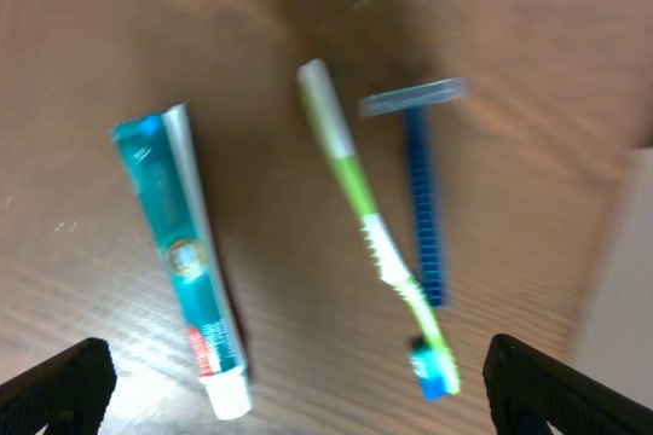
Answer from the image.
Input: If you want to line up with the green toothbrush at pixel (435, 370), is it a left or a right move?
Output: right
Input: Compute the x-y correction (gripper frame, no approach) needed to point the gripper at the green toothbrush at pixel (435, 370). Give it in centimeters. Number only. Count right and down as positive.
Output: [7.7, 9.0]
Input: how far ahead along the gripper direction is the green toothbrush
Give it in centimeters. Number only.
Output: 7.9
